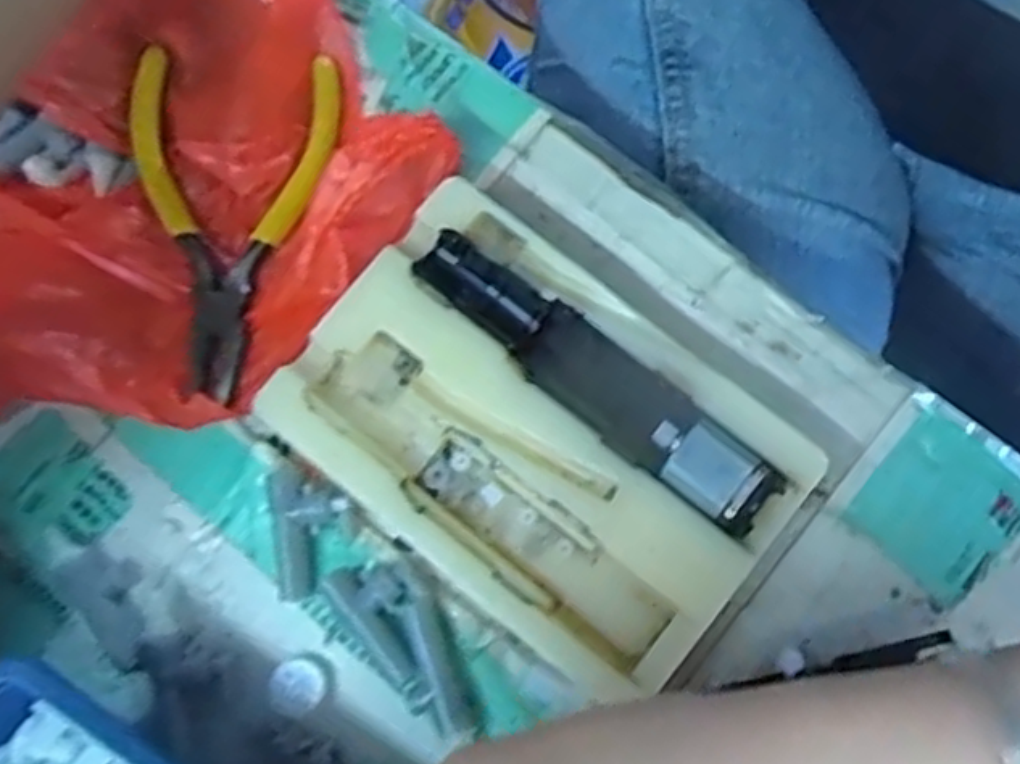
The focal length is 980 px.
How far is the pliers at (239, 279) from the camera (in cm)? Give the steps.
Edge pixels: (150, 44), (228, 404)
Actual span across the view ≈ 11.3 cm
Span in the image = sqrt((228 - 150)^2 + (404 - 44)^2) = 368 px
Distance from the camera = focal length * actual span / span in the image = 980 * 11.3 / 368 = 30.1 cm
